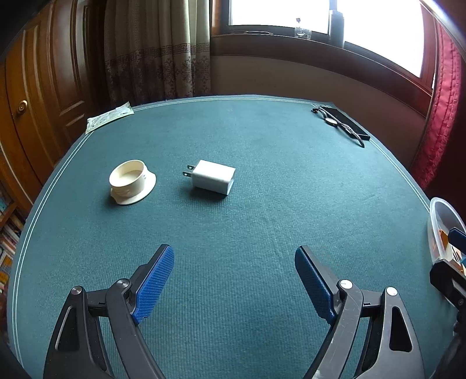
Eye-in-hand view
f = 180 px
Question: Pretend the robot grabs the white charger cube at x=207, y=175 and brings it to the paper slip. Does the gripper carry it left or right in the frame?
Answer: Left.

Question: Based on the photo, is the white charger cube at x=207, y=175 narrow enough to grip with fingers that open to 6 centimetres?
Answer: Yes.

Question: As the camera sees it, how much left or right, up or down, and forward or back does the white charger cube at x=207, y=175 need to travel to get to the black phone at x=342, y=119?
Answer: Right 31.9 centimetres, up 18.7 centimetres, forward 19.3 centimetres.

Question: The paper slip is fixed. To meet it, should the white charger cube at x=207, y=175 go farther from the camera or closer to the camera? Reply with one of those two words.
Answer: Farther.

